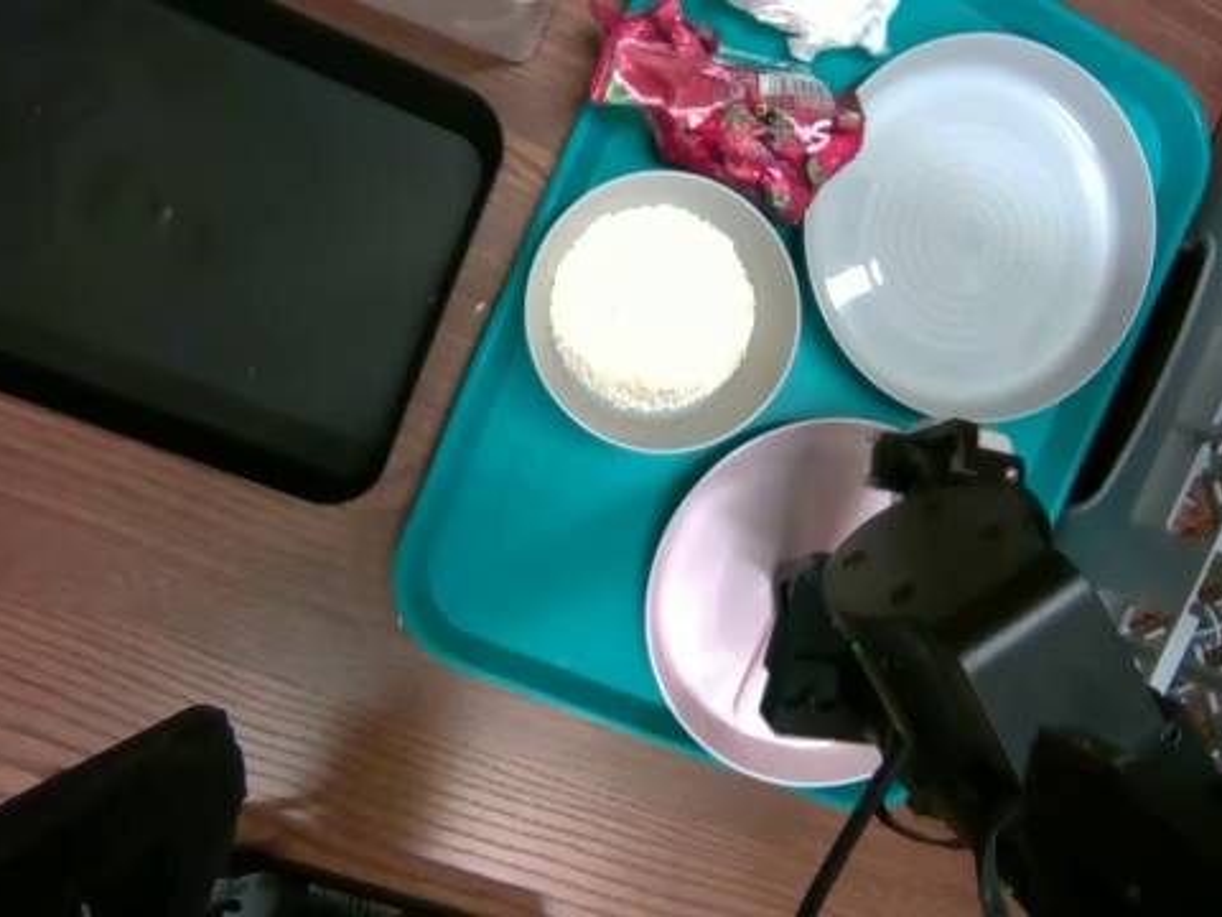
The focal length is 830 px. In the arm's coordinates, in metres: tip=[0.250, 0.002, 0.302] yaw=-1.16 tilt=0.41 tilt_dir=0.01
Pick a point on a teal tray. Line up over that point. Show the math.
Teal tray: at (543, 505)
Where the gripper would land: (522, 477)
Error right in the image ≈ 0.010 m
Error up in the image ≈ -0.014 m
Image right, in the arm's axes = (cos(yaw), sin(yaw)) = (cos(-1.16), sin(-1.16)) = (0.399, -0.917)
Image up, in the arm's axes = (-sin(yaw), cos(yaw)) = (0.917, 0.399)
Move = error right × image right + error up × image up = 0.010 × (0.399, -0.917) + (-0.014) × (0.917, 0.399) = (-0.009, -0.015) m
Target = tip + move = (0.250, 0.002) + (-0.009, -0.015) = (0.241, -0.013) m
Distance to move = √((-0.009)² + (-0.015)²) = 0.017 m
Already lined up (within 0.02 m)? 0.017 < 0.02, so yes
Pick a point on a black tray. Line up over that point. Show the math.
Black tray: at (154, 189)
Where the gripper would land: (522, 477)
Error right in the image ≈ -0.163 m
Error up in the image ≈ 0.129 m
Image right, in the arm's axes = (cos(yaw), sin(yaw)) = (cos(-1.16), sin(-1.16)) = (0.399, -0.917)
Image up, in the arm's axes = (-sin(yaw), cos(yaw)) = (0.917, 0.399)
Move = error right × image right + error up × image up = -0.163 × (0.399, -0.917) + 0.129 × (0.917, 0.399) = (0.053, 0.201) m
Target = tip + move = (0.250, 0.002) + (0.053, 0.201) = (0.303, 0.203) m
Distance to move = √(0.053² + 0.201²) = 0.208 m
Already lined up (within 0.02 m)? 0.208 ≥ 0.02, so no
